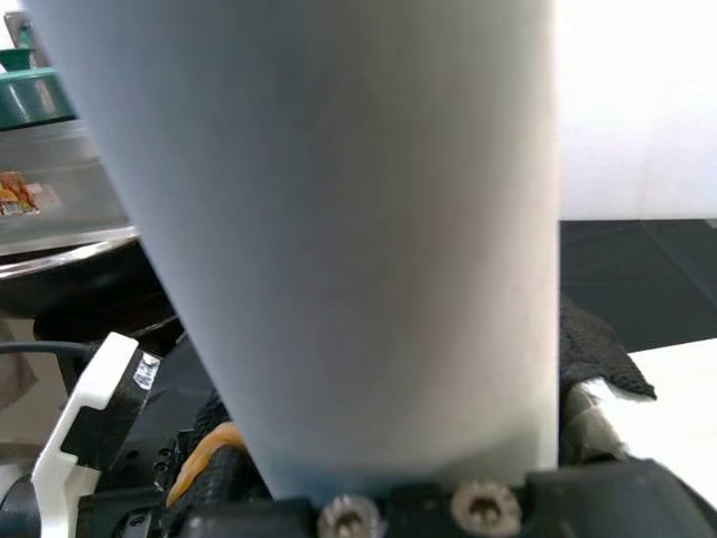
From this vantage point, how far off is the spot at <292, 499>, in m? 0.063 metres
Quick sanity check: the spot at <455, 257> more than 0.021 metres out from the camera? Yes
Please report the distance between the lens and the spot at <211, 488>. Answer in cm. 7.4 centimetres
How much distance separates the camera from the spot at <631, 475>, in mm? 57 millimetres
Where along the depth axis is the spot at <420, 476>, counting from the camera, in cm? 6.8 centimetres
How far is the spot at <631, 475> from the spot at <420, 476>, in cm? 2.8 centimetres
